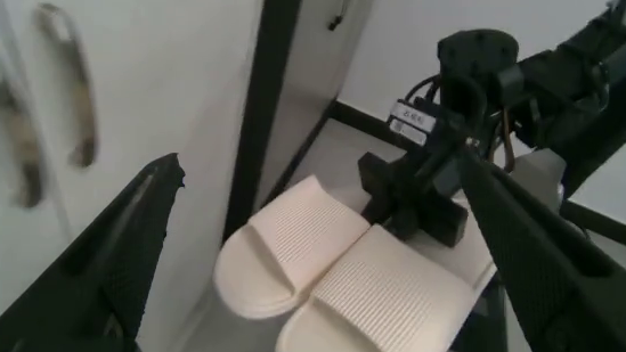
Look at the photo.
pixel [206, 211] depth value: 497 millimetres.
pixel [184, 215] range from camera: 437 millimetres.
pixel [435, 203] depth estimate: 297 millimetres.
